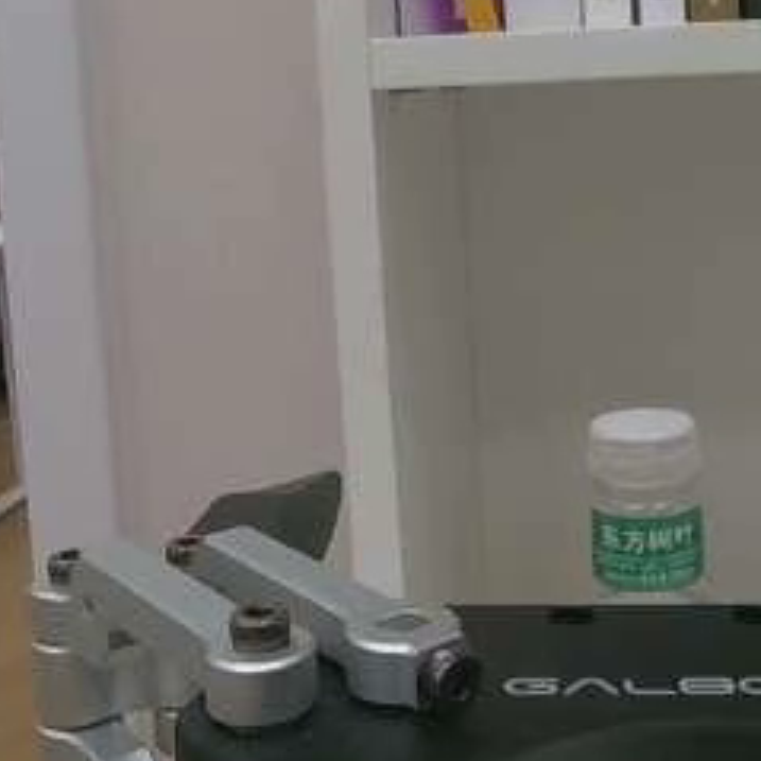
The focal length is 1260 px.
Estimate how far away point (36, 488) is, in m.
0.713
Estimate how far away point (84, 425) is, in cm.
70.8
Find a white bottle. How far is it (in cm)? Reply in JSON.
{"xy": [644, 504], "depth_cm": 44.3}
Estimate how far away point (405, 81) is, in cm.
44.4
